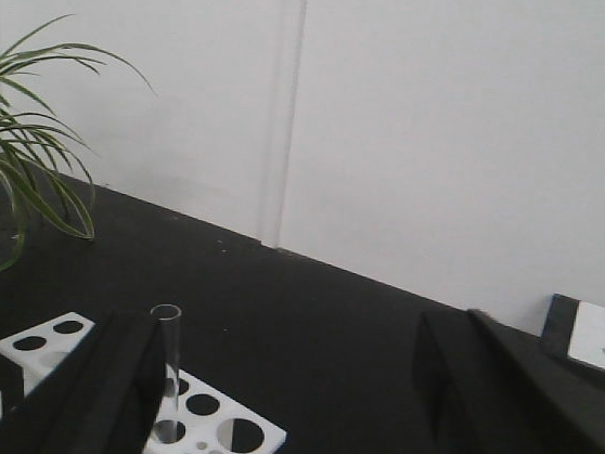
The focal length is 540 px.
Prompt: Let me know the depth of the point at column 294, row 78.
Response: Somewhere near 83.9 centimeters.

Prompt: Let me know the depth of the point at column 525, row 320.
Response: Somewhere near 76.2 centimeters.

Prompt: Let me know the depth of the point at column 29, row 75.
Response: Somewhere near 113.1 centimeters.

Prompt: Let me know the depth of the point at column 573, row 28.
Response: Somewhere near 65.2 centimeters.

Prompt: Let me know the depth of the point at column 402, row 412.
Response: Somewhere near 55.5 centimeters.

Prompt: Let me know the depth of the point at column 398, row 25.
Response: Somewhere near 74.6 centimeters.

